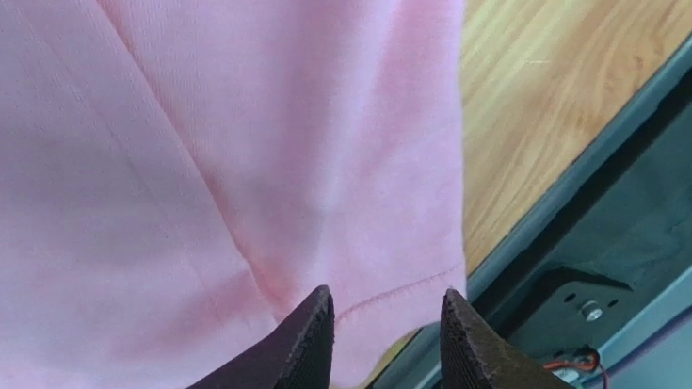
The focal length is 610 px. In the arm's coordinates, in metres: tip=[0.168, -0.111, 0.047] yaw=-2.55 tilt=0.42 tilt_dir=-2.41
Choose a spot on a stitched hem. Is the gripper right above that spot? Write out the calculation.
Stitched hem: at (401, 293)
Going straight down, the gripper lands at: (325, 192)
Error right in the image ≈ 0.025 m
Error up in the image ≈ -0.064 m
Image right, in the arm's axes = (cos(yaw), sin(yaw)) = (cos(-2.55), sin(-2.55)) = (-0.830, -0.558)
Image up, in the arm's axes = (-sin(yaw), cos(yaw)) = (0.558, -0.830)
Move = error right · image right + error up · image up = 0.025 · (-0.830, -0.558) + (-0.064) · (0.558, -0.830) = (-0.056, 0.039) m
Target = tip + move = (0.168, -0.111) + (-0.056, 0.039) = (0.112, -0.072) m
Distance to move = √((-0.056)² + 0.039²) = 0.068 m
Lined up (within 0.02 m)? 0.068 ≥ 0.02, so no
